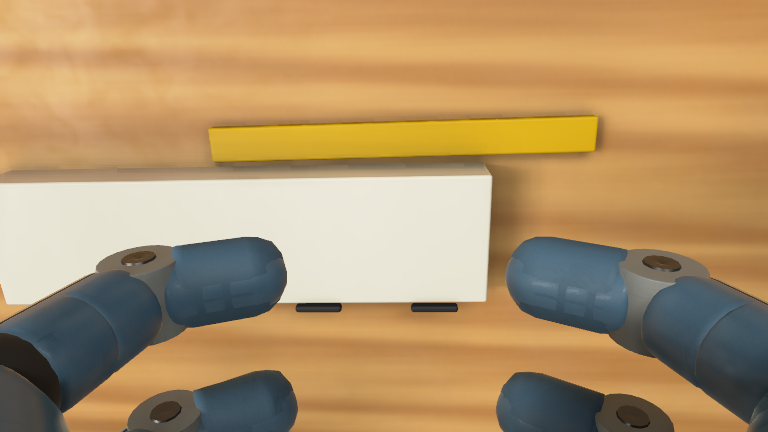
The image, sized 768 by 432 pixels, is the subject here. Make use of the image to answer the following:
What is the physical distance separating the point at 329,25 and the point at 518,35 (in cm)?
12.1

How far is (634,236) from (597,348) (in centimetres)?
9.6

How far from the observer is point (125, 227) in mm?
330

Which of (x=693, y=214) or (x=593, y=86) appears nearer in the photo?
(x=593, y=86)

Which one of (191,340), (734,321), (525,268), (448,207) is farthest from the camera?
(191,340)

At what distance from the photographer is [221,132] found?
13.17 inches

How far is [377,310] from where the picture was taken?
387 mm

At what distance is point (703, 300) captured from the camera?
8.4 centimetres

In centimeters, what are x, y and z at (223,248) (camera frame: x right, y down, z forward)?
(-3.4, 0.7, 10.6)

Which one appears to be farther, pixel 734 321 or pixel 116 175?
pixel 116 175

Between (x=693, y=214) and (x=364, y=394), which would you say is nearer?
(x=693, y=214)

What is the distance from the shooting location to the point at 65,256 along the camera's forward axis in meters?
0.338

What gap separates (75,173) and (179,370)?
0.584ft

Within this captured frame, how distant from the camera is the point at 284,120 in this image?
34.0cm

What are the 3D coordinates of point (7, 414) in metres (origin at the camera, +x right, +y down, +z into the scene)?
(-0.045, 0.024, 0.059)

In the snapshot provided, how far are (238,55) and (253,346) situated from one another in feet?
0.738

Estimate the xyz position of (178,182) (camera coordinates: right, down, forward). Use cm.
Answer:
(-13.2, -2.1, 31.8)

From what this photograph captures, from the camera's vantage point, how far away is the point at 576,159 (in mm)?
343

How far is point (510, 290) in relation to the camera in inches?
4.26

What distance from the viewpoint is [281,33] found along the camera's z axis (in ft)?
1.055

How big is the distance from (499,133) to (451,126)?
3.2 centimetres

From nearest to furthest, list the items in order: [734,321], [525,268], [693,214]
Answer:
[734,321]
[525,268]
[693,214]

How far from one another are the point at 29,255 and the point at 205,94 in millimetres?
163
